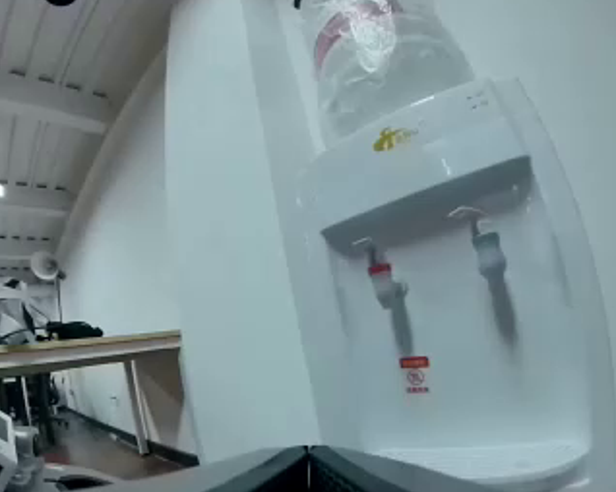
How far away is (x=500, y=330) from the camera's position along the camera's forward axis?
25.3 centimetres

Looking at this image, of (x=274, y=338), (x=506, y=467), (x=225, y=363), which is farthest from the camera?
(x=225, y=363)

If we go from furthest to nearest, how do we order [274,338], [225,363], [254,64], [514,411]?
1. [254,64]
2. [225,363]
3. [274,338]
4. [514,411]

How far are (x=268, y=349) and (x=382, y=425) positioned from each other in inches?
15.50

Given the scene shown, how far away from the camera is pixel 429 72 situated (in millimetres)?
379

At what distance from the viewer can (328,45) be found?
46.2 centimetres

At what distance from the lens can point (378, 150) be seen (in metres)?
0.331

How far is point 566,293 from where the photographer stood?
209 millimetres

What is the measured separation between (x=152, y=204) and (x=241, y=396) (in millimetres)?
1457

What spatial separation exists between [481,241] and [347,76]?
0.330 metres

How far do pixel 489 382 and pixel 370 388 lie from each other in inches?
5.34

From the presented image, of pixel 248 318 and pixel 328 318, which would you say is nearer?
pixel 328 318

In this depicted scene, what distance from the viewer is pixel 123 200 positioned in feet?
6.692

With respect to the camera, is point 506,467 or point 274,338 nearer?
point 506,467

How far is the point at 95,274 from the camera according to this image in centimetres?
236.8

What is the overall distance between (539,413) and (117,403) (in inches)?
117.67

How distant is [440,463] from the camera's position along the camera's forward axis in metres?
0.229

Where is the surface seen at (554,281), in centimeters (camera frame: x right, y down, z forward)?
(23.1, 2.4, 22.2)

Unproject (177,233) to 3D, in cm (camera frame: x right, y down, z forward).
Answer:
(-44.3, -5.3, 95.9)

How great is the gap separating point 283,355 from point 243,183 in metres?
0.454

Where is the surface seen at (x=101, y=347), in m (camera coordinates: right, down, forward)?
(-0.832, 0.372, 0.979)

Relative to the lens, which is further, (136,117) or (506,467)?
(136,117)

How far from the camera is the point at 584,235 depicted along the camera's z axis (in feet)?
0.669
